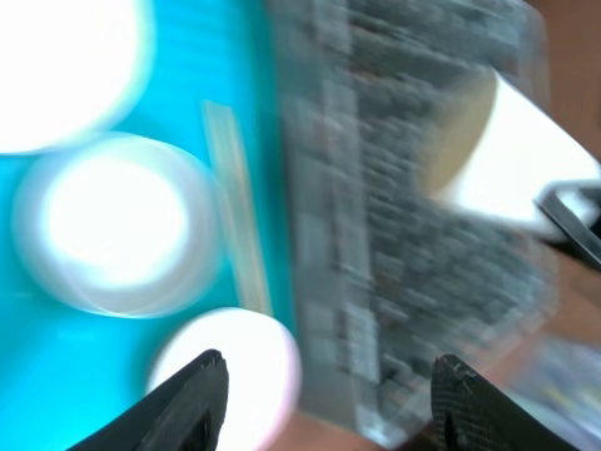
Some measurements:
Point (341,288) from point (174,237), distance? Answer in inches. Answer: Somewhere around 5.8 in.
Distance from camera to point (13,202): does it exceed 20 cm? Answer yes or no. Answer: Yes
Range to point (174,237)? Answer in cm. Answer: Point (174,237) sits about 33.4 cm away.
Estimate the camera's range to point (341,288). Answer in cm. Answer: I'd estimate 36.1 cm.
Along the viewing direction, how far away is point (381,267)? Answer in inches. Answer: It's roughly 19.4 in from the lens.
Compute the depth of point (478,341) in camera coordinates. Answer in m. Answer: That's 0.572 m.
